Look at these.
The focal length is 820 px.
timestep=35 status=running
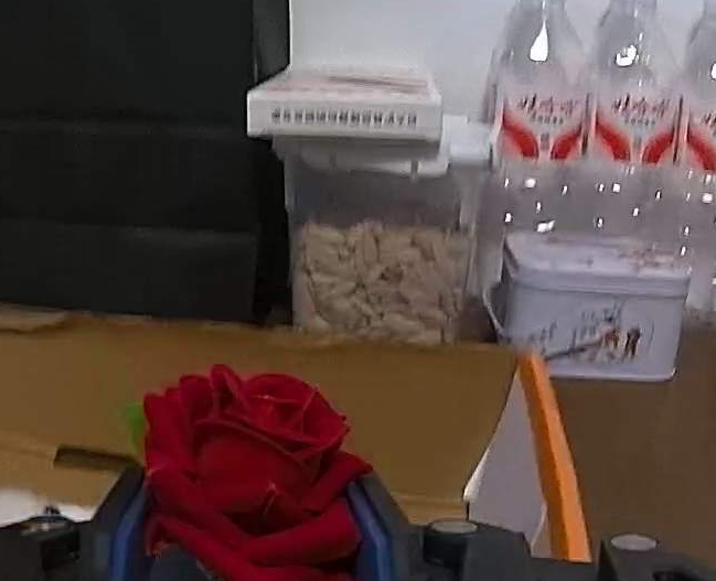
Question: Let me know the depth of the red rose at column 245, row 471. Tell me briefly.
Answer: Maybe 130 mm.

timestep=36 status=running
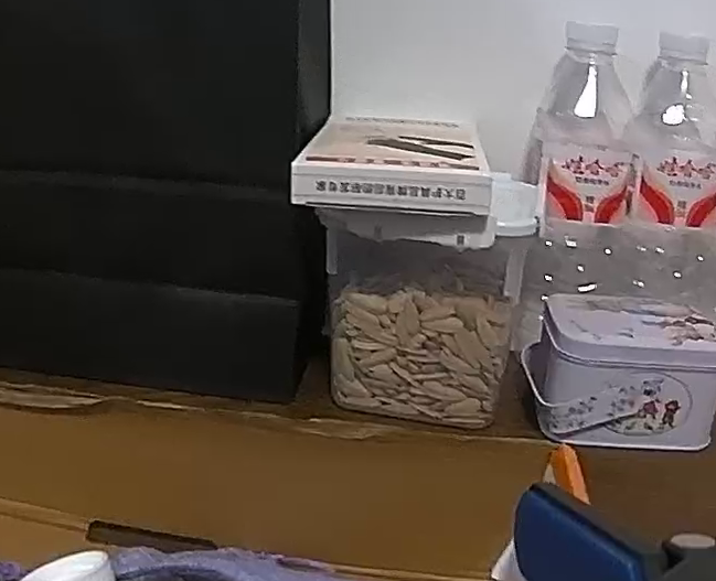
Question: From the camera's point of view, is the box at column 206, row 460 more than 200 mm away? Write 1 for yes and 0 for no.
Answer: 1

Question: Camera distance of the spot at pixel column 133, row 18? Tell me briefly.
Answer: Approximately 427 mm.

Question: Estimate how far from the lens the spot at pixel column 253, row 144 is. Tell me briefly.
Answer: Close to 434 mm.

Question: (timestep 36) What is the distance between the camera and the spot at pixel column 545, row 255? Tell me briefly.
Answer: Close to 503 mm.

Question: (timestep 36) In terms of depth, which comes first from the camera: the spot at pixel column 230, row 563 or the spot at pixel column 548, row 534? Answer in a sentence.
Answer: The spot at pixel column 548, row 534 sits closer.

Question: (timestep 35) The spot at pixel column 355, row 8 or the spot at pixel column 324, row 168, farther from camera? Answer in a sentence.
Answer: The spot at pixel column 355, row 8 sits farther back.

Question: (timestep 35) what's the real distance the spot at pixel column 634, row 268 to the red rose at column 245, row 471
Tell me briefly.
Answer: 359 mm or so.

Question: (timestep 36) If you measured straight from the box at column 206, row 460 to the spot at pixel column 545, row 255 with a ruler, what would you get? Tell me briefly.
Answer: Around 271 mm.

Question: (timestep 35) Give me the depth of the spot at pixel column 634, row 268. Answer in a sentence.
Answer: That's 442 mm.

